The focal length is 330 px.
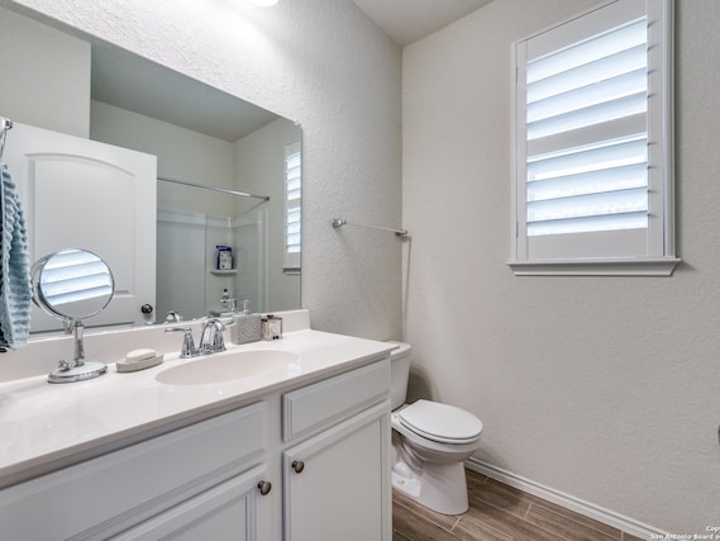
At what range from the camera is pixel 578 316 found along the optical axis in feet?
5.00

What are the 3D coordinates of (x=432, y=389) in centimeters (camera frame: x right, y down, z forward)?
(44, 72, 200)

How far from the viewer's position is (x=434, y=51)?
1.99 metres

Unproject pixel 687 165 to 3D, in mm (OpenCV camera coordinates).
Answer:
(1268, -407, 1294)

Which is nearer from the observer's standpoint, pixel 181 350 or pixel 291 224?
pixel 181 350

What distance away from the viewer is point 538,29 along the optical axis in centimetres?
160

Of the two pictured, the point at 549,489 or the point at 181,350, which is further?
the point at 549,489

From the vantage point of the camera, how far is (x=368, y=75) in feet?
6.24

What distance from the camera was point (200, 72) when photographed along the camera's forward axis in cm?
120

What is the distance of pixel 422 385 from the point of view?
204 centimetres

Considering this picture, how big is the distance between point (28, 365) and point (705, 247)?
2219 millimetres

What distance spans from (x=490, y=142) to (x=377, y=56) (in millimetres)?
860

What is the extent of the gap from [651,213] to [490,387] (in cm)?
107

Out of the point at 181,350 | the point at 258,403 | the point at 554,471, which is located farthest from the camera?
the point at 554,471

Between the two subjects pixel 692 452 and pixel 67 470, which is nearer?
pixel 67 470

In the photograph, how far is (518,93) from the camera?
65.1 inches

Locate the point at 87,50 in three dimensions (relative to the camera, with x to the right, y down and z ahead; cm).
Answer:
(-80, -65, 96)

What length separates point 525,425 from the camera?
166cm

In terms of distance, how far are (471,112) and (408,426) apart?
65.8 inches

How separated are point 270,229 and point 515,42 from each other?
1.54 metres

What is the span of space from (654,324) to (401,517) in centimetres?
135

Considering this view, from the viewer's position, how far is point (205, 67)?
3.97 ft

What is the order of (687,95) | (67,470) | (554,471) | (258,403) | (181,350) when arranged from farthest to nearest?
(554,471) > (687,95) > (181,350) > (258,403) > (67,470)
